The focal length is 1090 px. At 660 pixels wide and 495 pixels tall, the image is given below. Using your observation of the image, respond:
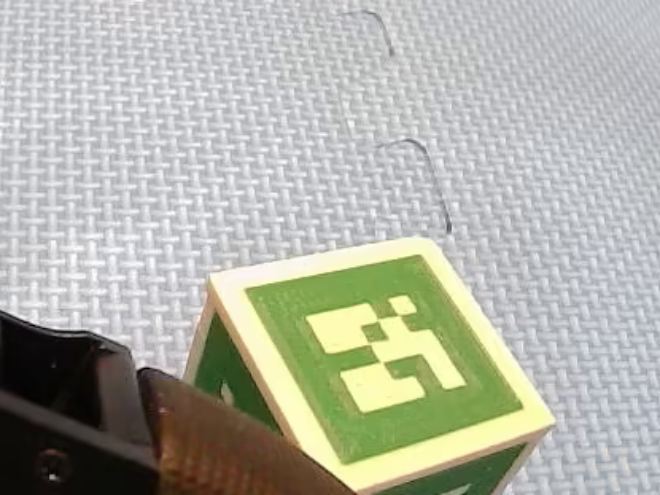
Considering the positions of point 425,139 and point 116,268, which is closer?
point 116,268

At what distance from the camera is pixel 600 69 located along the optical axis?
0.34 m

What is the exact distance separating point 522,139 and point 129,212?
0.379 ft

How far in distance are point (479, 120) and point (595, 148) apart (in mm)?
37

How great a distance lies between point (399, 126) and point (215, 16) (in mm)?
61

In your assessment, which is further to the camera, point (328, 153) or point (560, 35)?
point (560, 35)

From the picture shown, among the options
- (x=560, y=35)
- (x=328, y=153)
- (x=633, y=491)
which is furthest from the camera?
(x=560, y=35)

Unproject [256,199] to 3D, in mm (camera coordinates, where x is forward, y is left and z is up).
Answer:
(251, 17, 11)

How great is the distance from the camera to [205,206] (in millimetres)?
245

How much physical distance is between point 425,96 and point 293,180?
0.06 metres

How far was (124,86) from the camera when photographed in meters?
0.27

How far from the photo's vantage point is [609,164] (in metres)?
0.30

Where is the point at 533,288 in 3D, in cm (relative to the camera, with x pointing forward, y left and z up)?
(25.5, -4.9, -1.0)

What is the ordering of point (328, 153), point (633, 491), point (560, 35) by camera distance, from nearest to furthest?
point (633, 491), point (328, 153), point (560, 35)

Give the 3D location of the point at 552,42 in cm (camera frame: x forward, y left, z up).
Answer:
(33.9, -7.3, 6.6)

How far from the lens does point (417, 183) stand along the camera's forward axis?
0.887 feet

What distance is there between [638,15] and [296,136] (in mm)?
169

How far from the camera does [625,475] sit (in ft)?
0.73

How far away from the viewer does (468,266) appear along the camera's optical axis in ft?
0.83

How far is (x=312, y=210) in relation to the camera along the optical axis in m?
0.25

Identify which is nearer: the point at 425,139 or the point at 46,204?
the point at 46,204

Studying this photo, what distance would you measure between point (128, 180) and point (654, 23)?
0.722 ft

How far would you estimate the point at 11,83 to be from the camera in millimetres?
258
